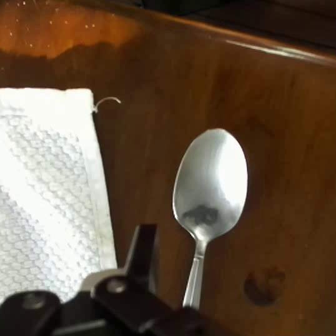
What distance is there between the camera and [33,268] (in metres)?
0.234

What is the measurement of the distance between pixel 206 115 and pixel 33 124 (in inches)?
3.19

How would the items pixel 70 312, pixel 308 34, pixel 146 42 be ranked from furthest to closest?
pixel 308 34 > pixel 146 42 > pixel 70 312

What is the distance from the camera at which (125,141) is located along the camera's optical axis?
22.2 centimetres

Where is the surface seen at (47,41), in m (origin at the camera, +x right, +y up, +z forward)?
(-0.055, 0.058, 0.217)

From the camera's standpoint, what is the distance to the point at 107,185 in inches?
8.93

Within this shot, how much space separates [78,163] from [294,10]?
0.859 meters

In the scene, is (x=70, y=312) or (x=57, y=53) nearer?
(x=70, y=312)

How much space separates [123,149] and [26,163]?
46 mm

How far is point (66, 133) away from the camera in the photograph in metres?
0.220

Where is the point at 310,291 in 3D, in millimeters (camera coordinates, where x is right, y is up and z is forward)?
(73, -63, 228)

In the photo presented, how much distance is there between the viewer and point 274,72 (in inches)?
8.32

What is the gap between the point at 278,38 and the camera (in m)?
0.966

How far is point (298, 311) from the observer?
23.0 cm

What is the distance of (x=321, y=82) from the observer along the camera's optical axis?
8.29 inches

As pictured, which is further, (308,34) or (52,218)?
(308,34)

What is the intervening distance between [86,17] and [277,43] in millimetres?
88
